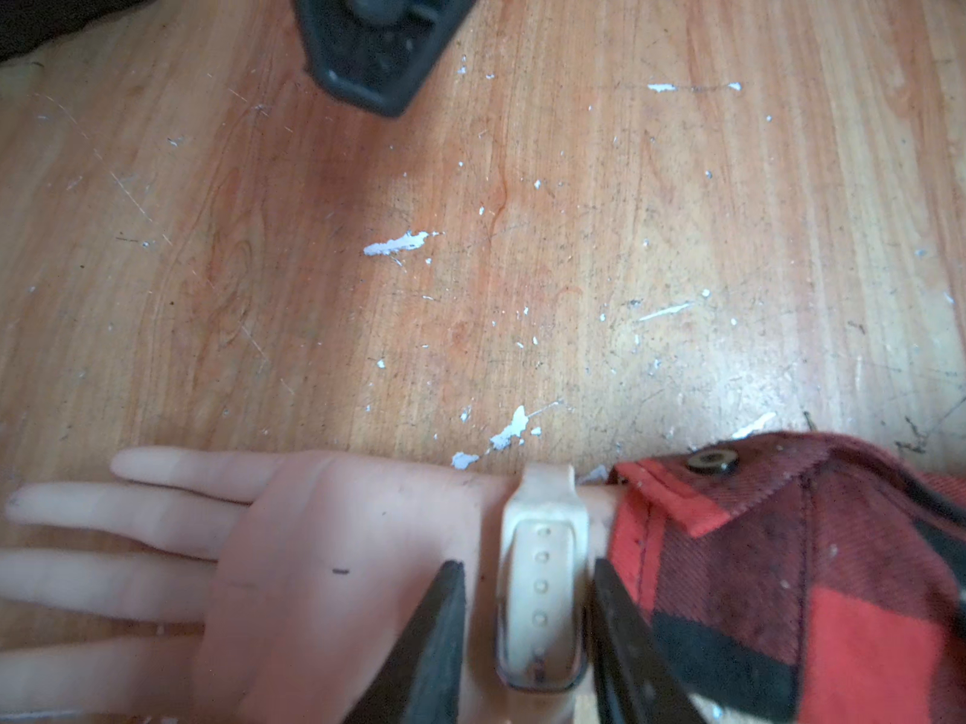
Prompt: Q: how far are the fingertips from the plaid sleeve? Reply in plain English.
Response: Roughly 7.1 centimeters.

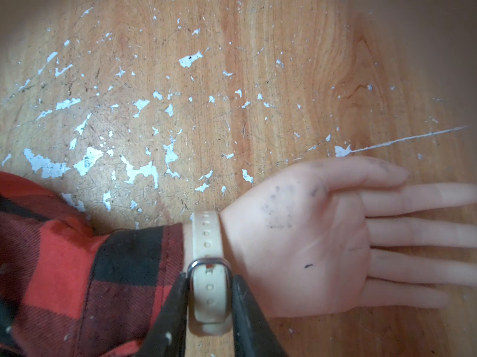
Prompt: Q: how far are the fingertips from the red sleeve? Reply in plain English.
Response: Roughly 7.5 centimeters.

